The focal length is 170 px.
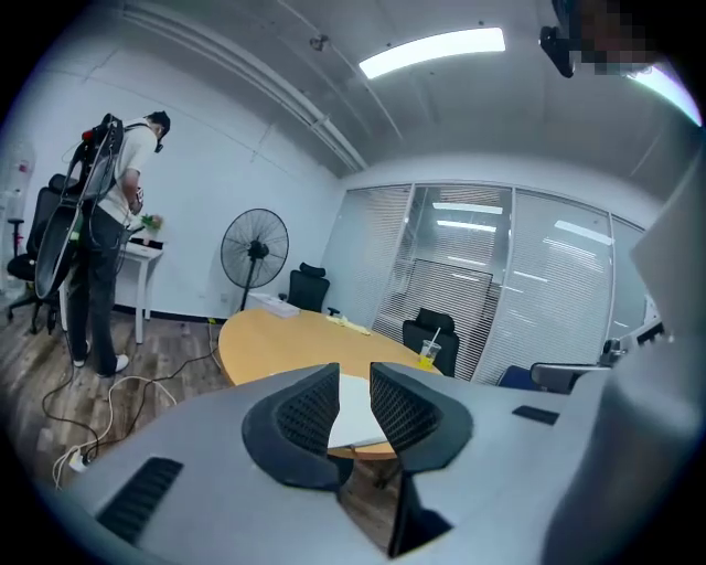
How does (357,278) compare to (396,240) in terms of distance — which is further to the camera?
(357,278)

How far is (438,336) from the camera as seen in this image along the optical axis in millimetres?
1219

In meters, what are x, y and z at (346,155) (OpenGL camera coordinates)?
(-0.095, 1.879, -2.123)

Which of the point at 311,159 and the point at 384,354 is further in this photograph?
the point at 311,159

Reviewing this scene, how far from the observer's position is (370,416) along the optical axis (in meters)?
0.303

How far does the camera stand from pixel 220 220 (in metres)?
1.483

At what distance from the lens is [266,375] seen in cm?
34.7

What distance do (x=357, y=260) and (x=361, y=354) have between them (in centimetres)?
147.1

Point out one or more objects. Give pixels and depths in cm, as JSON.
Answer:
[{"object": "notebook", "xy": [351, 411], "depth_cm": 30.8}]

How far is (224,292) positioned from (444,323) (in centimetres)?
233.1

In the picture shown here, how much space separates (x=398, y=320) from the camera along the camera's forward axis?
163.3 cm

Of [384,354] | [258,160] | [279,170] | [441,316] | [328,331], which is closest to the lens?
[384,354]

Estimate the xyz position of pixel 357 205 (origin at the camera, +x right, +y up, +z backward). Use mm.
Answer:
(66, 1080, -2252)

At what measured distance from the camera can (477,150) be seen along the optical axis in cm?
136.6

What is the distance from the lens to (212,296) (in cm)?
158.8

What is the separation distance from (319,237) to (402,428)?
2.497 m

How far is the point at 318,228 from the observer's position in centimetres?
238.3

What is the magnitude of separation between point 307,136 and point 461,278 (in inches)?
108.52
